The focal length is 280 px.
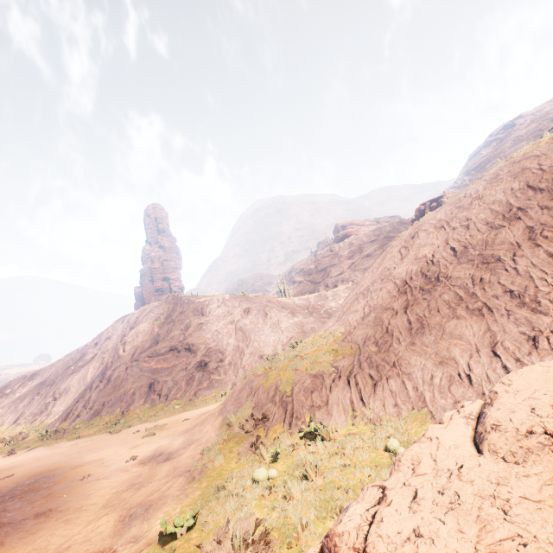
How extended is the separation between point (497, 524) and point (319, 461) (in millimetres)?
5575

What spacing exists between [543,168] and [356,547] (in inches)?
520

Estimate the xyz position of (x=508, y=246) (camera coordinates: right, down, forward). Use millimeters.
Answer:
(7761, -997, 9250)

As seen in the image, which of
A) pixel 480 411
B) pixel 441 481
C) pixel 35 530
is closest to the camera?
pixel 441 481

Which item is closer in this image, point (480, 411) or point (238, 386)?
point (480, 411)

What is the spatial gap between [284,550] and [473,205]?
13333mm

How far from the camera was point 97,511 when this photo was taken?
7.21 meters

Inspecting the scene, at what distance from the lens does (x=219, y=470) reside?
773 cm

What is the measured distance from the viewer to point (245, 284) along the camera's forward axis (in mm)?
74562

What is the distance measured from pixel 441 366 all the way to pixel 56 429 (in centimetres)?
2908

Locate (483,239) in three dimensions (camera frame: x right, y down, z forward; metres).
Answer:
(7.69, -1.37, 10.28)

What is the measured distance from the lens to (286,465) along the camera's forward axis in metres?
7.05

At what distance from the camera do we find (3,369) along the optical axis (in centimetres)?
7919

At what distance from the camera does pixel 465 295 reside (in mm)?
9211

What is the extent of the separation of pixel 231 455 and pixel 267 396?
2609 millimetres

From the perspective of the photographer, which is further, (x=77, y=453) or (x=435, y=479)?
(x=77, y=453)

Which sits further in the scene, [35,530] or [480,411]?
[35,530]

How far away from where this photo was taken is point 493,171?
12414 mm

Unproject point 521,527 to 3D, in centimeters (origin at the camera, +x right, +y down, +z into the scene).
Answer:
(148, 151, 167)

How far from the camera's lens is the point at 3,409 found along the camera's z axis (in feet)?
126

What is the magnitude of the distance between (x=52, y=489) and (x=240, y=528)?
30.9 feet

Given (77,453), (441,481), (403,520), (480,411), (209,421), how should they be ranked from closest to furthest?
(403,520)
(441,481)
(480,411)
(209,421)
(77,453)

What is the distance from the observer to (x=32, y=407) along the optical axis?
120 feet
